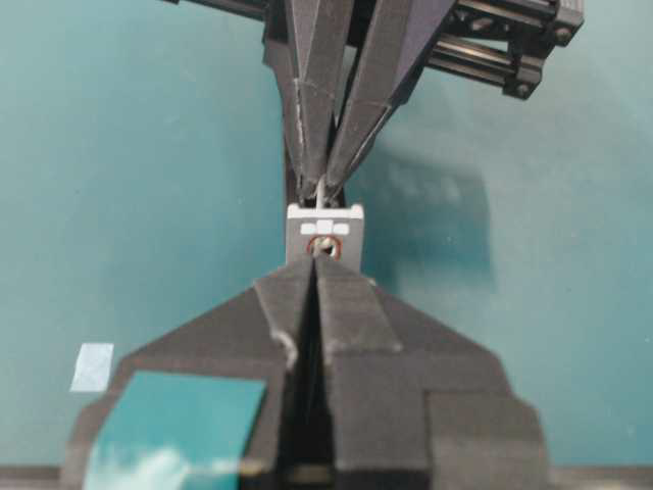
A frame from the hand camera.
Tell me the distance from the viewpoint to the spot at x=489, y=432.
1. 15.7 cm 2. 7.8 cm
2
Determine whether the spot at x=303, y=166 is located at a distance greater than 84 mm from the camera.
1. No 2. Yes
2
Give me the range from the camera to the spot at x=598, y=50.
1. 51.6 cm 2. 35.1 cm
2
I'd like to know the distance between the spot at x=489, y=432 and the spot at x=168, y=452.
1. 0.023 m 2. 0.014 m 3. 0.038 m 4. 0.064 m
3
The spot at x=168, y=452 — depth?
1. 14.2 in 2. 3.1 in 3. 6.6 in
2
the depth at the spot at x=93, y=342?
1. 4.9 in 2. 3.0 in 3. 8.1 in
3
